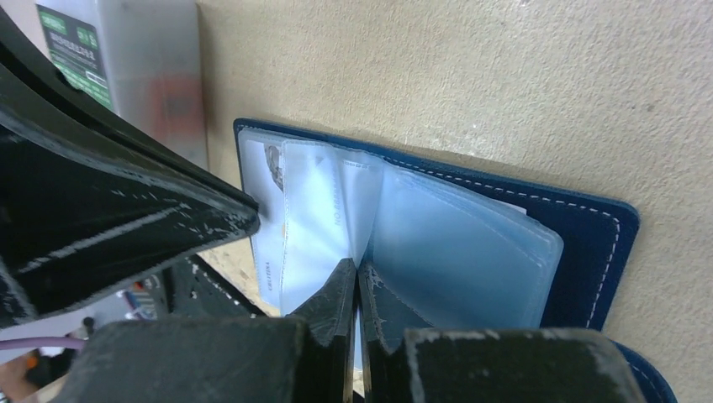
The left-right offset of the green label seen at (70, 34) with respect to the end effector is 135 mm left.
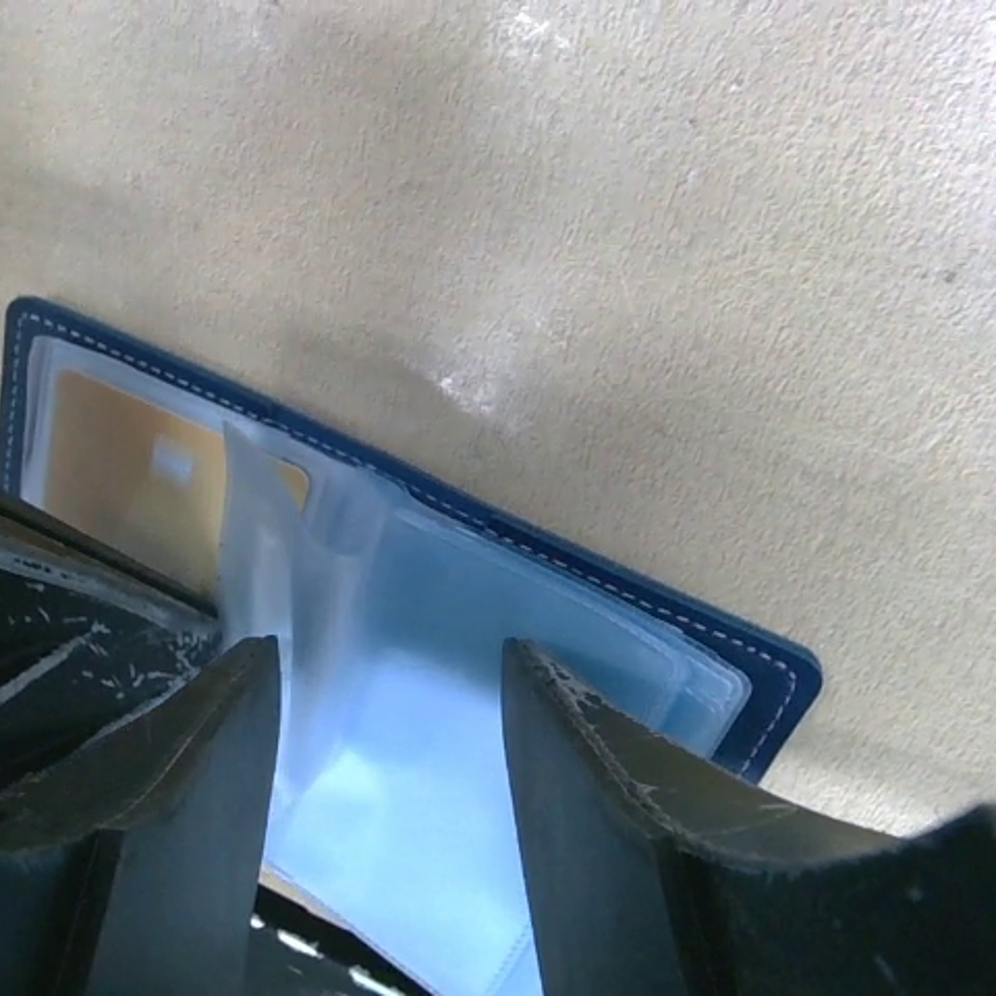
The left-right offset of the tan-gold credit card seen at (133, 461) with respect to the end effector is 51 mm left.
